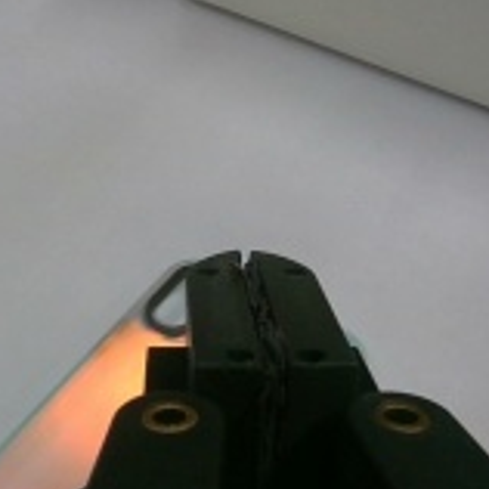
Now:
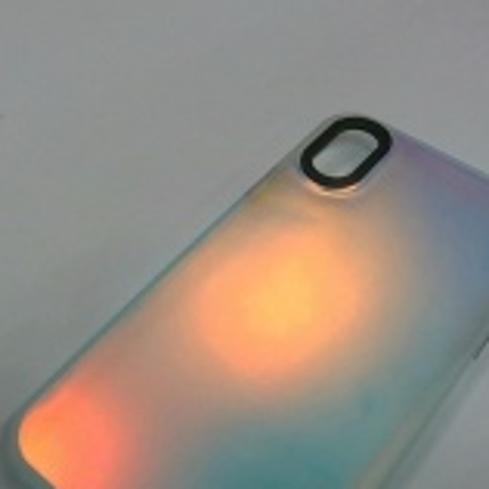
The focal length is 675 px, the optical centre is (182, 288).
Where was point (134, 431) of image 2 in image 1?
out of view
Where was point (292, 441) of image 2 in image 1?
out of view
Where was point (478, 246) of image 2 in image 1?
out of view
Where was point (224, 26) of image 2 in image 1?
out of view
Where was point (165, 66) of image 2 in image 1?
out of view
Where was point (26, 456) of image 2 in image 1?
out of view
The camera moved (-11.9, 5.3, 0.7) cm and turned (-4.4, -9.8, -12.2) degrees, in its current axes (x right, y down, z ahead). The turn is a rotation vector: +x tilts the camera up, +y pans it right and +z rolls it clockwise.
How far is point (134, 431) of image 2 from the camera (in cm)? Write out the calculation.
Same point in image 1: out of view, so can't triangulate
Depth by eye ≈ 16.1 cm
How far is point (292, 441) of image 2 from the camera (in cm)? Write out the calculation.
Same point in image 1: out of view, so can't triangulate
Depth by eye ≈ 16.0 cm
